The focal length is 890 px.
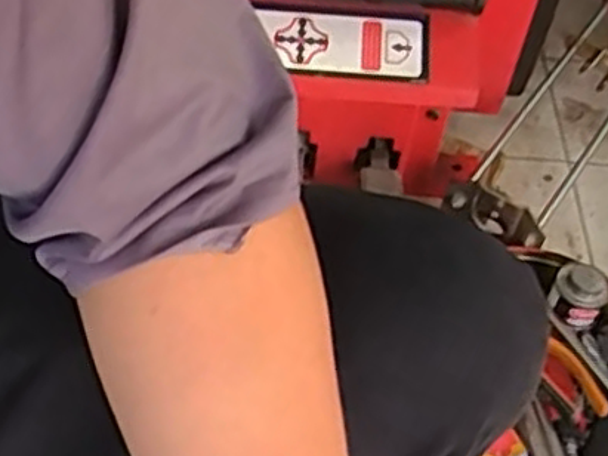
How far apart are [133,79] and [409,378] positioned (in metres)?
0.159

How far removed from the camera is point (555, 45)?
1212mm

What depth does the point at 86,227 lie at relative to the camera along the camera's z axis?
26.7 cm

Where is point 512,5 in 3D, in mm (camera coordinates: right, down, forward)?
(294, -316, 1275)

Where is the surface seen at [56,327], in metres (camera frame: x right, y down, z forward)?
(-0.099, 0.040, 0.350)

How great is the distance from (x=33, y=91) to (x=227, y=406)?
10.9 centimetres

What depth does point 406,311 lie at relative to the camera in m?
0.337

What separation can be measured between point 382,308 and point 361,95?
1.607 ft

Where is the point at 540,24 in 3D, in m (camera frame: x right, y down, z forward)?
(0.253, -0.218, 0.964)

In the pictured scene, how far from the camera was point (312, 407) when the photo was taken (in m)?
0.286

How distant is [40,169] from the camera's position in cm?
26.0

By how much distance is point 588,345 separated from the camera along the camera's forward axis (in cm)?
86.3

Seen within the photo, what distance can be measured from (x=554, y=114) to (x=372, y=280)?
0.847 meters

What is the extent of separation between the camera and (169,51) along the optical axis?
0.260 meters

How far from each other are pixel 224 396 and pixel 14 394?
0.118m

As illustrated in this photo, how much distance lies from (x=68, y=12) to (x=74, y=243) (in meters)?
0.084

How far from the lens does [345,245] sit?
355mm

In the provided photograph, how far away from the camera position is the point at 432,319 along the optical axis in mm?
337
